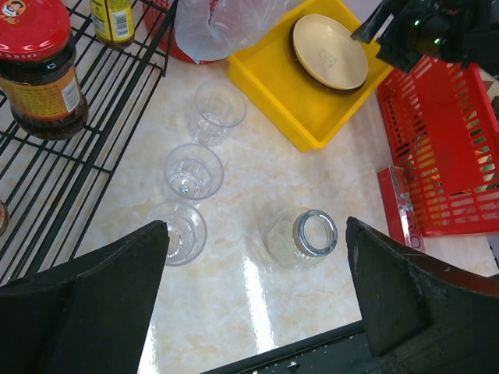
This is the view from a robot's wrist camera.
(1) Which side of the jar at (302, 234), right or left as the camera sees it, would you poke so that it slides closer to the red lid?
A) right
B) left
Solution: A
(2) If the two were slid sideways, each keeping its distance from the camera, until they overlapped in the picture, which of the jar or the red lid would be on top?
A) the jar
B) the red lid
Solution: B
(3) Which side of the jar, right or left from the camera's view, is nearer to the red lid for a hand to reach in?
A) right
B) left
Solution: B
